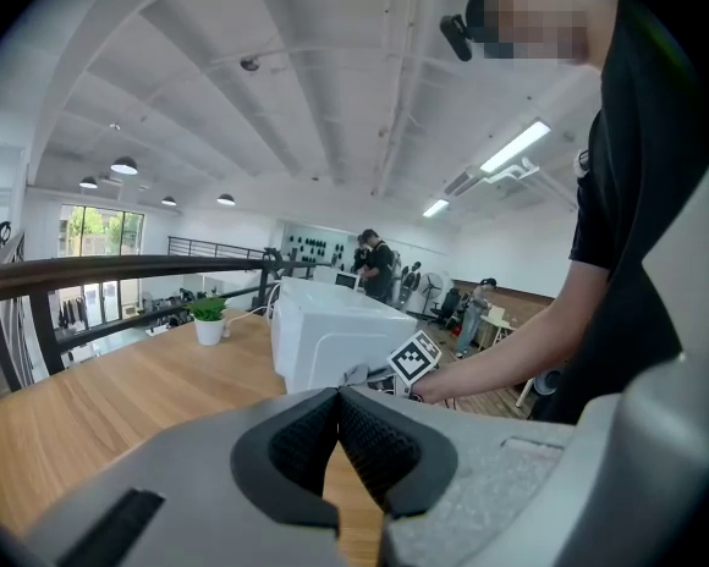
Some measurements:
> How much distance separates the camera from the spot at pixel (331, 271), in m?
2.47
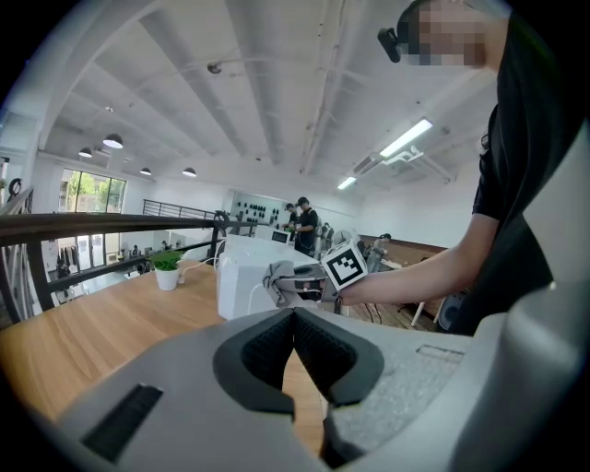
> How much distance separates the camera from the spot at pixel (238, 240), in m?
0.60
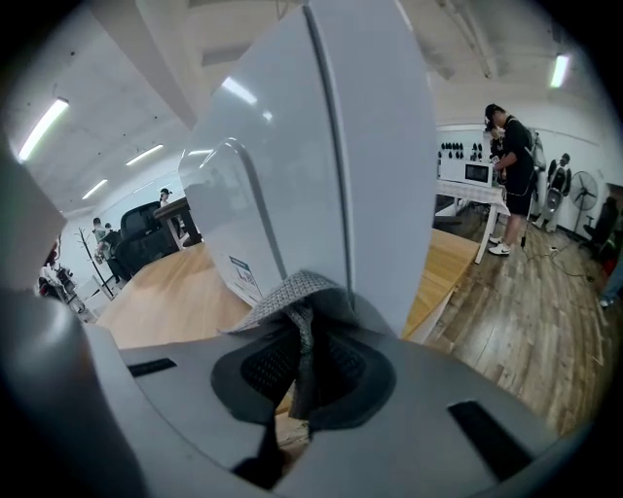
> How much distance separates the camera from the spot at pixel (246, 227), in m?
0.10
